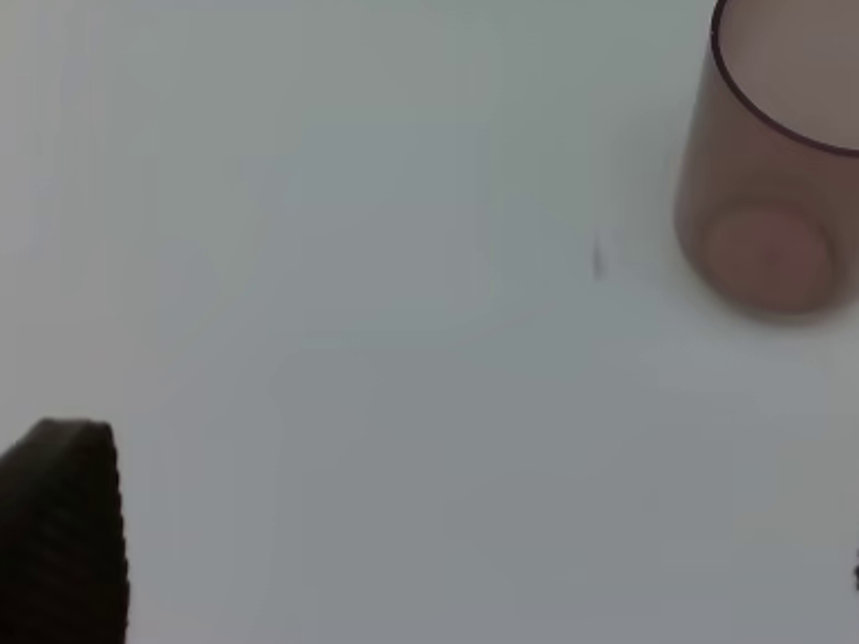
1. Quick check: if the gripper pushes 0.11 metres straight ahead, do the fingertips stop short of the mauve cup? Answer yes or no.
yes
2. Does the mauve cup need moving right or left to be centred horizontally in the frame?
left
